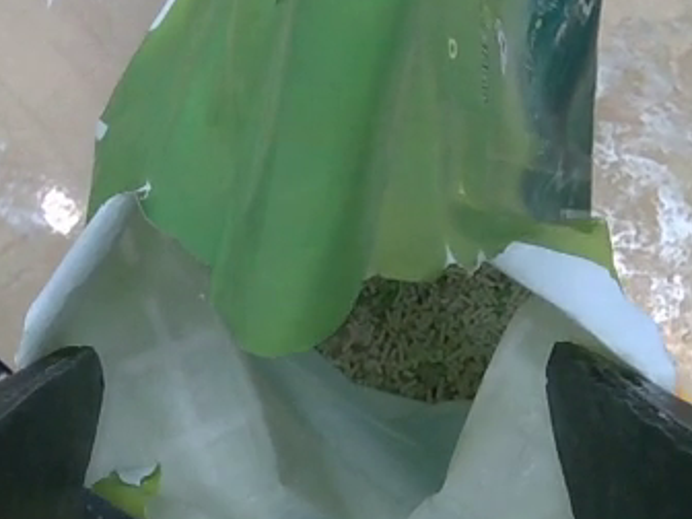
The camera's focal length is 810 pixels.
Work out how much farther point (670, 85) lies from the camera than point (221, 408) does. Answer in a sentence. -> Measured from the camera, point (670, 85) sits behind point (221, 408) by 190 mm.
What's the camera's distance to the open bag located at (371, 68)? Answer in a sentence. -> The camera is separated from the open bag located at (371, 68) by 102 mm.
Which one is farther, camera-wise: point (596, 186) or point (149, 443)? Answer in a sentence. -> In terms of distance to the camera, between point (596, 186) and point (149, 443) the larger belongs to point (596, 186).
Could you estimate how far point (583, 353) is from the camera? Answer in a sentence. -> From where the picture was taken, point (583, 353) is about 139 mm away.
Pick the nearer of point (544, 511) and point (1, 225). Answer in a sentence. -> Between point (544, 511) and point (1, 225), the one that comes first in depth is point (544, 511).
